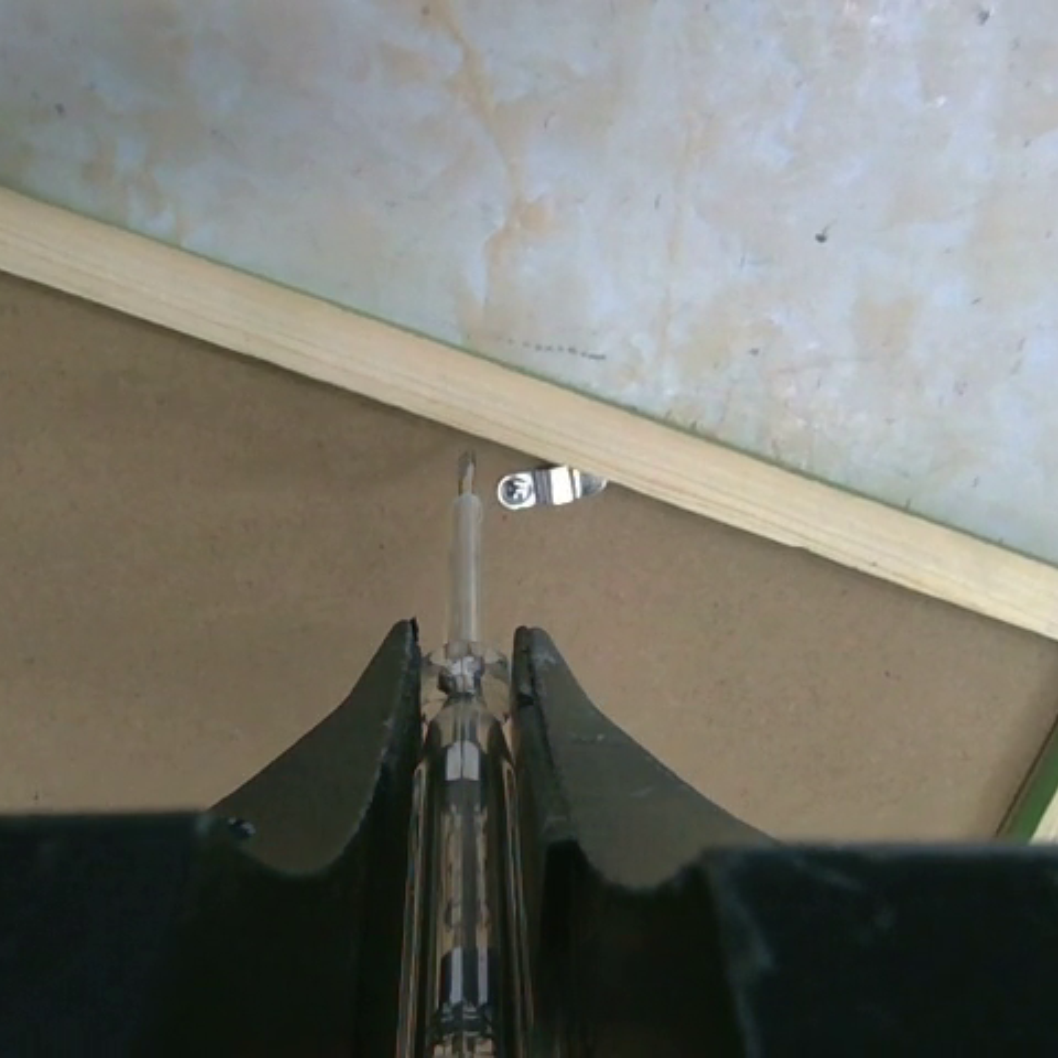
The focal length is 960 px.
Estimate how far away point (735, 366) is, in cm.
21.3
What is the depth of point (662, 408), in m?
0.215
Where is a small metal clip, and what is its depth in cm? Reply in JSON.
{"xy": [545, 486], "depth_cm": 21.0}
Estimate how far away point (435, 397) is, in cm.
19.8
